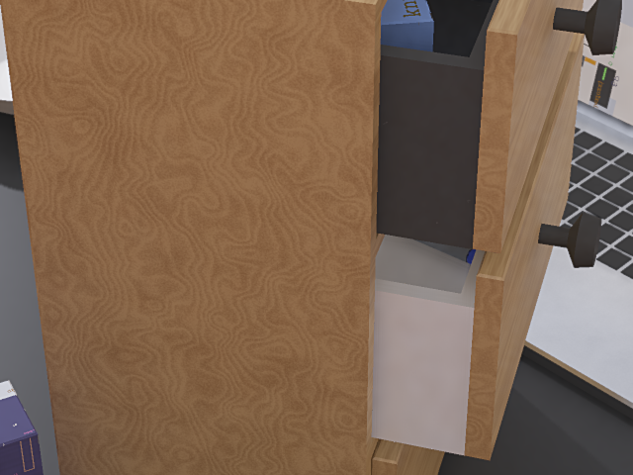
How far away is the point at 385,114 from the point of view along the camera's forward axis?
2.350 ft

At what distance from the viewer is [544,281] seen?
1106 millimetres

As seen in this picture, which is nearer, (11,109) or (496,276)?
(496,276)

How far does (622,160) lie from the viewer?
1.210 metres

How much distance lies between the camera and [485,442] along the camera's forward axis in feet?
2.643

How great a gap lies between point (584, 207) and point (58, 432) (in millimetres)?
446

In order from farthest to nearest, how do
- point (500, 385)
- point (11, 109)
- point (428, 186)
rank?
1. point (11, 109)
2. point (500, 385)
3. point (428, 186)

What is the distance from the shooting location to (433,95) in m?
0.704

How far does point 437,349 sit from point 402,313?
0.079 feet

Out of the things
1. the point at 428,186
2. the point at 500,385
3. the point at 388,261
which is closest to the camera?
the point at 428,186

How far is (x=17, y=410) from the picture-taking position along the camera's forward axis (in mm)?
780

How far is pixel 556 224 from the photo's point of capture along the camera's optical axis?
0.934 meters

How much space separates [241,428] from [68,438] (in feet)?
0.311

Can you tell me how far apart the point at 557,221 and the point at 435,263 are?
0.070 meters

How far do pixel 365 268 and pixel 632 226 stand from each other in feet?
1.461

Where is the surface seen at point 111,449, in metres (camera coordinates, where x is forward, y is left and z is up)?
(0.859, 0.100, -0.103)

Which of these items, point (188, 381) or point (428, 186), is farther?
point (188, 381)

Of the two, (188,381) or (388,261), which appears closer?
(188,381)

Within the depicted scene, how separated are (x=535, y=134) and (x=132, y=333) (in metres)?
0.205

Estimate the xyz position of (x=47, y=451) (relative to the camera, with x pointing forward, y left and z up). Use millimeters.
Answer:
(1004, 153, -122)

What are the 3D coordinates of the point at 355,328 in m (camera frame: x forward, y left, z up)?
(0.767, -0.017, -0.039)

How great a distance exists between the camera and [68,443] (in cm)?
86.5

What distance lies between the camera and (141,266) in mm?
781
